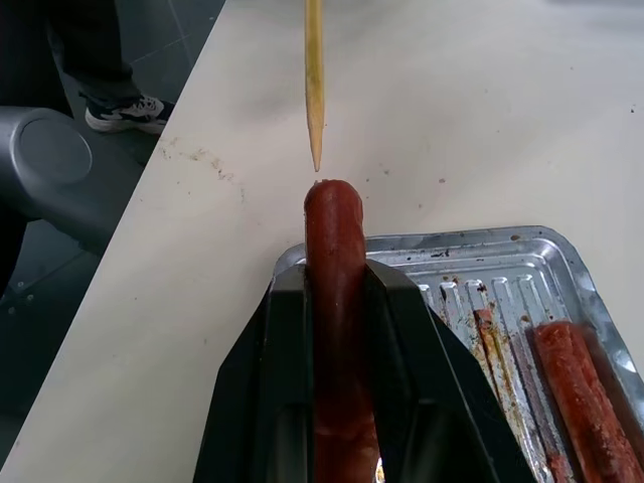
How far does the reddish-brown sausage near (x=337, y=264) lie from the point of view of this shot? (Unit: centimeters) About 8.6 cm
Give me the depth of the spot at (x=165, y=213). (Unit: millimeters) About 181 mm
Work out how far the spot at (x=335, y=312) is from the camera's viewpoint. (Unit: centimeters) About 8.3 cm
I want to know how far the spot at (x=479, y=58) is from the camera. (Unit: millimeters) About 256 mm
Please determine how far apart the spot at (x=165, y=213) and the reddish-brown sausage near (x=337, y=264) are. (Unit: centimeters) About 12.1 cm
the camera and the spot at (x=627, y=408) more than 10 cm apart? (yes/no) Yes
